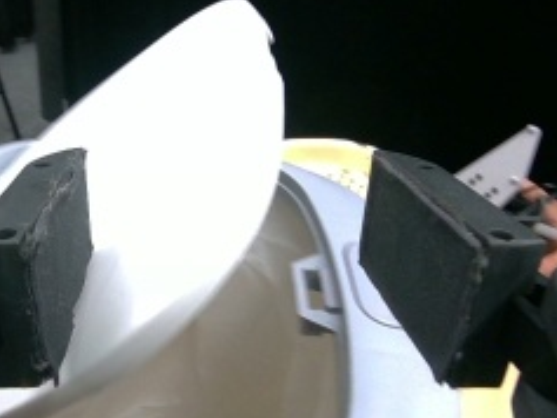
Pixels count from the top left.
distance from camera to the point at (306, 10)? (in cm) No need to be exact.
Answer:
112
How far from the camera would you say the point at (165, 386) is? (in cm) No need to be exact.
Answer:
32
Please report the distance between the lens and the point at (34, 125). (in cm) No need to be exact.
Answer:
185
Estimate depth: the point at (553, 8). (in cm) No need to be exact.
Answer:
88
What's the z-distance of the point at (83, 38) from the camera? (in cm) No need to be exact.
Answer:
149
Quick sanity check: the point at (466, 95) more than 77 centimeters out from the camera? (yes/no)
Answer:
yes
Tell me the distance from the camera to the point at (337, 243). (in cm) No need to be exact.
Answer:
20
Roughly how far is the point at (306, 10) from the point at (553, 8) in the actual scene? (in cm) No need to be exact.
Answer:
46
